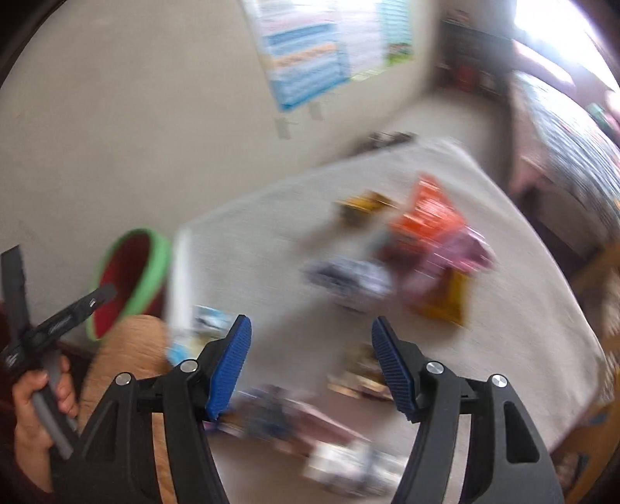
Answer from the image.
Checking: how far is the spot at (x=338, y=95) from my camera right now?
Options: 274 mm | 158 mm | 474 mm | 820 mm
Answer: 820 mm
Hey, which is nearer the camera, the spot at (x=368, y=218) or the spot at (x=125, y=369)?
Options: the spot at (x=368, y=218) | the spot at (x=125, y=369)
Answer: the spot at (x=125, y=369)
Less than 200 mm from the camera: is that where the spot at (x=328, y=170) is?
Options: Yes | No
Answer: No
The spot at (x=489, y=216) and the spot at (x=330, y=353): which of them is farther from the lens?
Options: the spot at (x=330, y=353) | the spot at (x=489, y=216)
Answer: the spot at (x=489, y=216)
how far apart the spot at (x=330, y=353) and the spot at (x=328, y=170)
Options: 136 mm | 292 mm
Answer: 292 mm
Could you estimate how far the spot at (x=247, y=217) is from the camera?
Options: 176 mm | 362 mm
Answer: 362 mm
